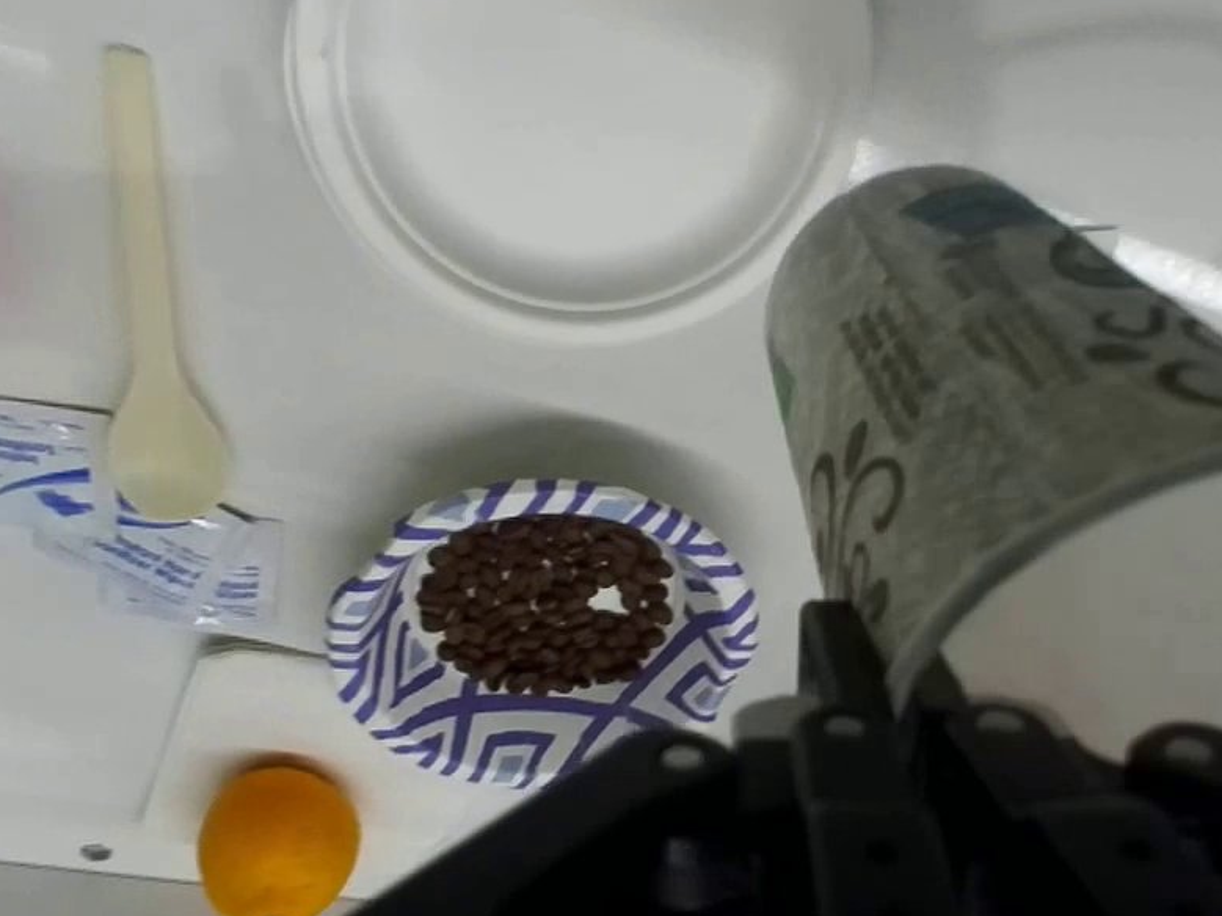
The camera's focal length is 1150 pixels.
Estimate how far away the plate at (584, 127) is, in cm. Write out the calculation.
Actual size ≈ 14.2 cm
Edge pixels: (306, 149), (833, 149)
Size in pixels = 833 - 306 = 527 px
Distance = focal length * actual size / size in pixels = 1150 * 14.2 / 527 = 31.0 cm
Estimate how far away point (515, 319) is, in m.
0.344
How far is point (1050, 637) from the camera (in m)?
0.204
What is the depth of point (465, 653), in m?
0.442
